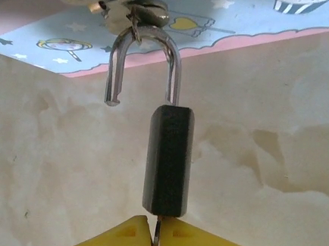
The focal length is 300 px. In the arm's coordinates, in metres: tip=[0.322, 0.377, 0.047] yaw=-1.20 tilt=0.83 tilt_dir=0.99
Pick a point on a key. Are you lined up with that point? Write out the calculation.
Key: at (157, 232)
Spot straight below the gripper: (199, 220)
Offset right in the image ≈ 0.006 m (measured parallel to the ground, though from here the point appears left of the landing spot)
Offset up in the image ≈ 0.002 m
Image right, in the arm's axes = (cos(yaw), sin(yaw)) = (cos(-1.20), sin(-1.20)) = (0.362, -0.932)
Image up, in the arm's axes = (-sin(yaw), cos(yaw)) = (0.932, 0.362)
Move = offset right × image right + offset up × image up = 0.006 × (0.362, -0.932) + 0.002 × (0.932, 0.362) = (0.004, -0.005) m
Goal = tip + move = (0.322, 0.377) + (0.004, -0.005) = (0.326, 0.372) m
Distance to move = √(0.004² + (-0.005)²) = 0.006 m
Lined up (within 0.02 m)? 0.006 < 0.02, so yes
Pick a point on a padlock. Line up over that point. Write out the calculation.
Padlock: at (168, 159)
Spot straight below the gripper: (199, 220)
Offset right in the image ≈ 0.013 m (measured parallel to the ground, though from here the point appears left of the landing spot)
Offset up in the image ≈ 0.022 m
Image right, in the arm's axes = (cos(yaw), sin(yaw)) = (cos(-1.20), sin(-1.20)) = (0.362, -0.932)
Image up, in the arm's axes = (-sin(yaw), cos(yaw)) = (0.932, 0.362)
Move = offset right × image right + offset up × image up = 0.013 × (0.362, -0.932) + 0.022 × (0.932, 0.362) = (0.025, -0.004) m
Goal = tip + move = (0.322, 0.377) + (0.025, -0.004) = (0.347, 0.373) m
Distance to move = √(0.025² + (-0.004)²) = 0.025 m
Lined up already (within 0.02 m)? 0.025 ≥ 0.02, so no
